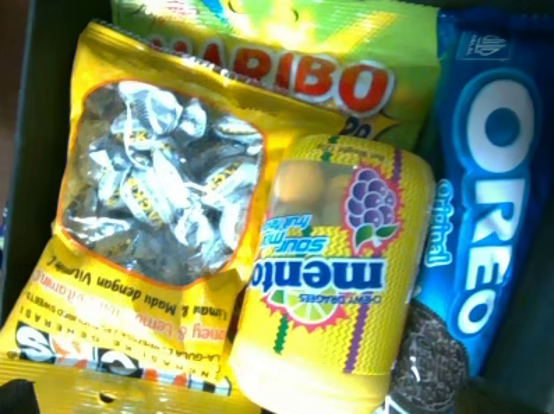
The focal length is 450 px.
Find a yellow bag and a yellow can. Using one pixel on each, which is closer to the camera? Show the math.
Yellow bag: pixel (113, 333), depth ≈ 16.6 cm
Yellow can: pixel (343, 229), depth ≈ 13.9 cm
Compare the depths: 13.9 < 16.6
Closer: yellow can
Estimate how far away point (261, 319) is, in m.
0.15
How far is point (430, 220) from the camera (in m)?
0.16
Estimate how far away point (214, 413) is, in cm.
17.5
